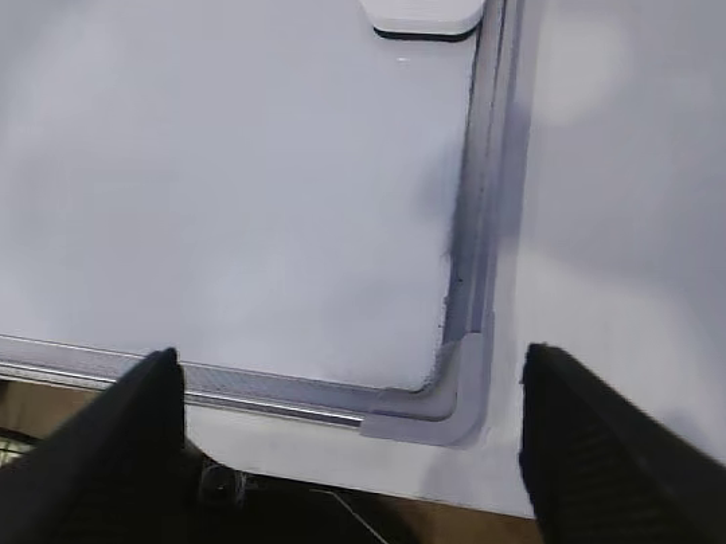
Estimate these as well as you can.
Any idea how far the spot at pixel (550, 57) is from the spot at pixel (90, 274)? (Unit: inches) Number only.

9.8

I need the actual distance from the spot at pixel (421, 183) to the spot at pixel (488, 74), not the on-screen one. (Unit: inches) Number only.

2.6

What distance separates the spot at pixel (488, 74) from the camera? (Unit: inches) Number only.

12.6

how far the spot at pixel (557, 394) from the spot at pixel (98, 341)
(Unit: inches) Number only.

10.1

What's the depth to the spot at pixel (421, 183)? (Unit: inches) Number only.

12.2

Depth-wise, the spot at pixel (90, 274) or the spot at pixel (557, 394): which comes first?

spot at pixel (557, 394)

